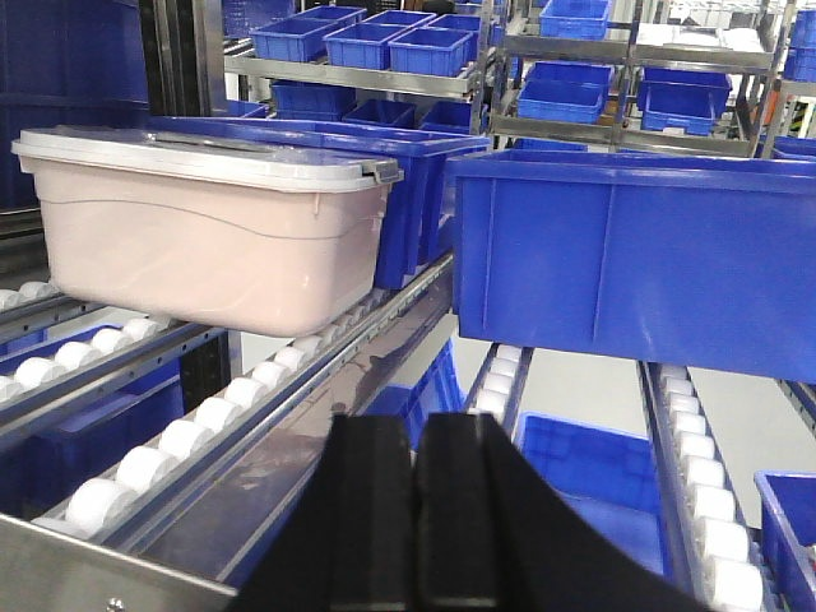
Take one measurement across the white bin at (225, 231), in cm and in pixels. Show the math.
Real size ≈ 29.2 cm
Opposite edges: (42, 206), (377, 253)
Size in the image = sqrt((377 - 42)^2 + (253 - 206)^2) = 338 px
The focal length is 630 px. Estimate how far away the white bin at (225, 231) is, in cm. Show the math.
Depth = focal length * real size / size in the image = 630 * 29.2 / 338 = 54.4 cm
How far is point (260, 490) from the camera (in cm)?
31.2
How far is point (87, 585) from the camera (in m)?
0.216
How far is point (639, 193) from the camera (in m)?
0.518
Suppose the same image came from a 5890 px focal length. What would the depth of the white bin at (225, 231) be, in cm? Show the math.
Depth = focal length * real size / size in the image = 5890 * 29.2 / 338 = 508.8 cm
